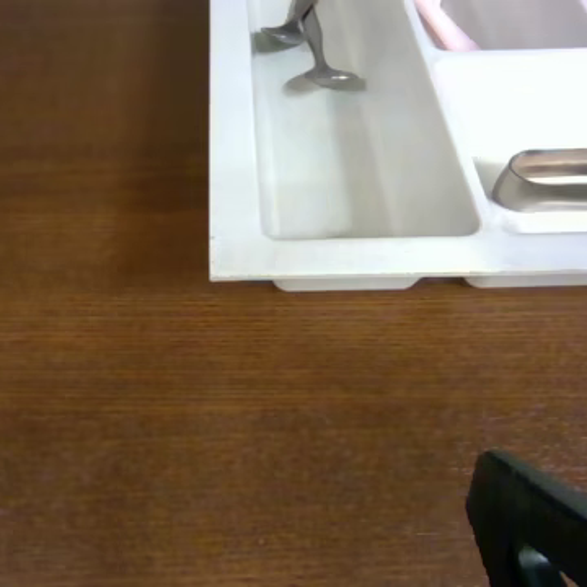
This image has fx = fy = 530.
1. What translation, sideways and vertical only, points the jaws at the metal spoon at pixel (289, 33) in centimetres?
Right: 3.9 cm, up: 7.4 cm.
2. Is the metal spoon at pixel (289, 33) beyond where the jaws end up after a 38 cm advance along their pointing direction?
Nope.
